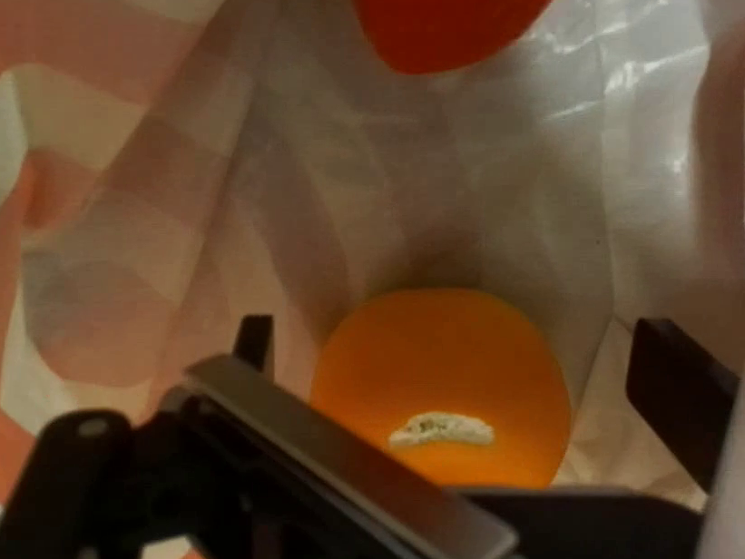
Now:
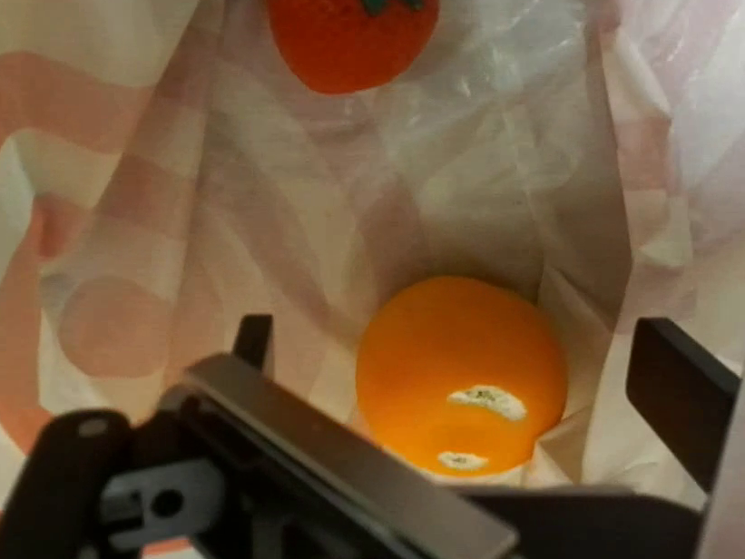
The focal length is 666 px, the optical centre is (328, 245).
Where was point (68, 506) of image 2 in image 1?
on the gripper
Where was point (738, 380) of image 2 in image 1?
on the gripper
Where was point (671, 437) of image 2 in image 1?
on the gripper
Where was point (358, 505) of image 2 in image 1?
on the gripper
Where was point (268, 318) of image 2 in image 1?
on the gripper
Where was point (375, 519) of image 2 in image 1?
on the gripper
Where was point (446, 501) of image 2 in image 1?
on the gripper
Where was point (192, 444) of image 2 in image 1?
on the gripper
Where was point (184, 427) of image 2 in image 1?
on the gripper
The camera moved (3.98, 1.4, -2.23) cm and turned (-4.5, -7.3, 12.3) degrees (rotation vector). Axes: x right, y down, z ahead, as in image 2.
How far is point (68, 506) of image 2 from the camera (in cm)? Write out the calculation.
Same point in image 1: it moves with the camera, so can't triangulate
Estimated depth ≈ 8.5 cm
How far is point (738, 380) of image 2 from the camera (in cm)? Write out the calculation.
Same point in image 1: it moves with the camera, so can't triangulate
Estimated depth ≈ 12.8 cm
